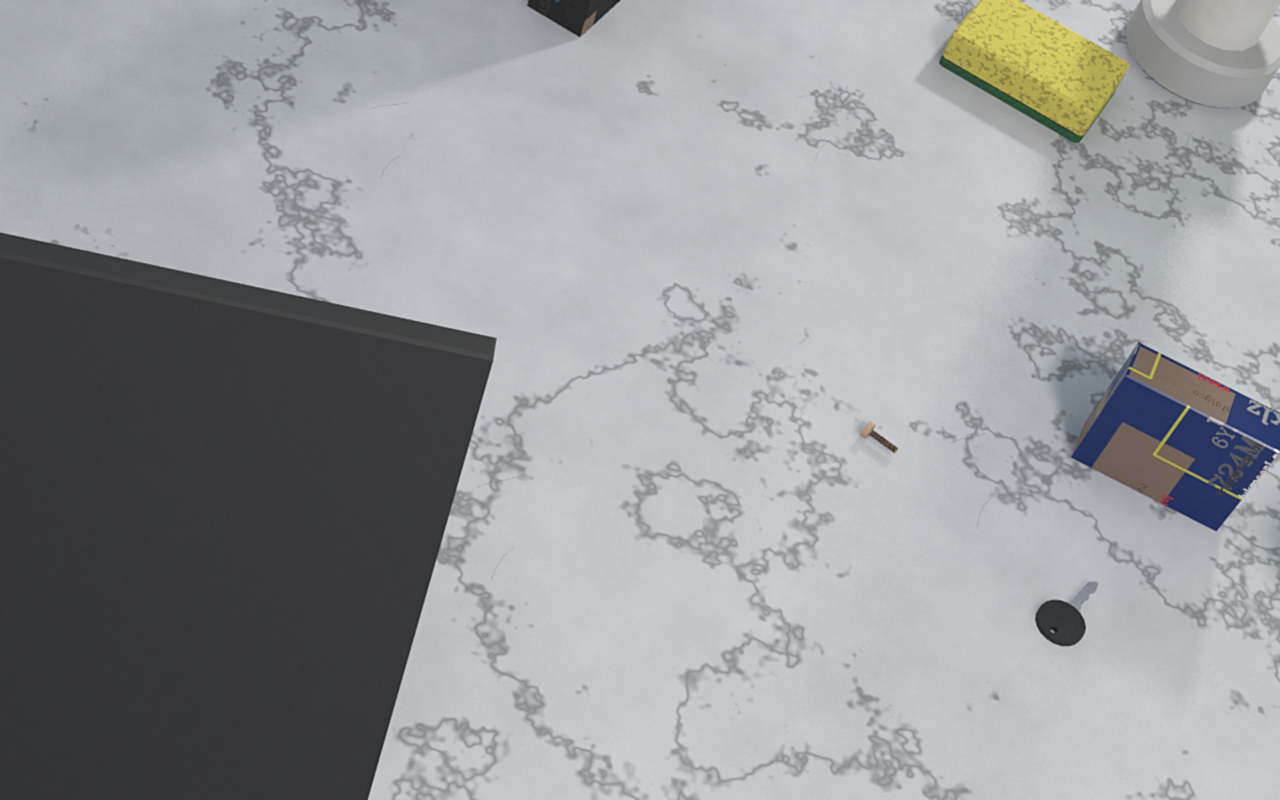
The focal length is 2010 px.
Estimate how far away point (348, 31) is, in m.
1.185
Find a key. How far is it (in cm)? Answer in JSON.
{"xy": [1064, 618], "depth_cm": 103.3}
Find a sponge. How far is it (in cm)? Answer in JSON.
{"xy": [1034, 65], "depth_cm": 127.6}
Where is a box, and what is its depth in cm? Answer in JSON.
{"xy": [1179, 437], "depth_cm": 106.6}
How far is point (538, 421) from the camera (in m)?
1.035
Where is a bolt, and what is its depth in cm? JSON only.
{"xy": [876, 436], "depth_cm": 107.7}
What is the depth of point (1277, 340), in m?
1.210
